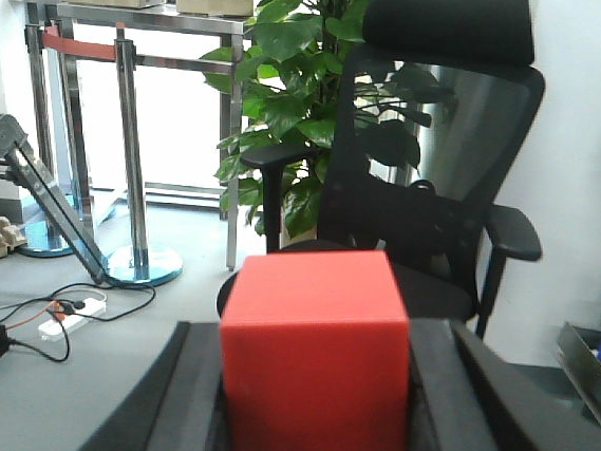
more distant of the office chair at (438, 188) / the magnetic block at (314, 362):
office chair
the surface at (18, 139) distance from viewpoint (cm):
136.1
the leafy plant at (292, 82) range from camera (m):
1.551
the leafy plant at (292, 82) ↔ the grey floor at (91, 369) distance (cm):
102.9
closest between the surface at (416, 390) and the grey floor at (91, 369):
surface at (416, 390)
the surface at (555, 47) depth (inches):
46.8
